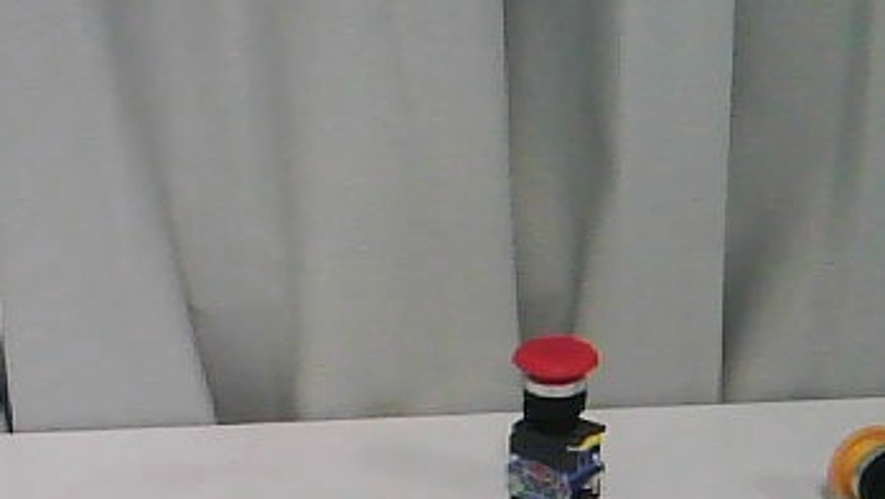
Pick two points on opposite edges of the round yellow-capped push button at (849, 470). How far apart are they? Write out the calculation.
Real size ~ 4.0 cm
Endpoints: (829, 497), (883, 427)
Size in pixels = sqrt((883 - 829)**2 + (497 - 427)**2) = 88 px
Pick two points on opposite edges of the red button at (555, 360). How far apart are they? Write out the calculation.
Real size ~ 3.8 cm
Endpoints: (514, 360), (598, 360)
Size in pixels = 598 - 514 = 84 px
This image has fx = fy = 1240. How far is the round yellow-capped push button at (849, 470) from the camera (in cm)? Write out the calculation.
Distance = focal length * real size / size in pixels = 1240 * 4.0 / 88 = 56.4 cm
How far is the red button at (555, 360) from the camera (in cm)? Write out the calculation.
Distance = focal length * real size / size in pixels = 1240 * 3.8 / 84 = 56.1 cm
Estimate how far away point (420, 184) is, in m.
0.638
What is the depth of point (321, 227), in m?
0.652
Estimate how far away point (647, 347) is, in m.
0.678
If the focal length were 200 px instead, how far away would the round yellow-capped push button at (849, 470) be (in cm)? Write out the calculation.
Distance = focal length * real size / size in pixels = 200 * 4.0 / 88 = 9.1 cm
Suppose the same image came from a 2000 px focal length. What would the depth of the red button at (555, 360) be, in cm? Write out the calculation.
Distance = focal length * real size / size in pixels = 2000 * 3.8 / 84 = 90.5 cm
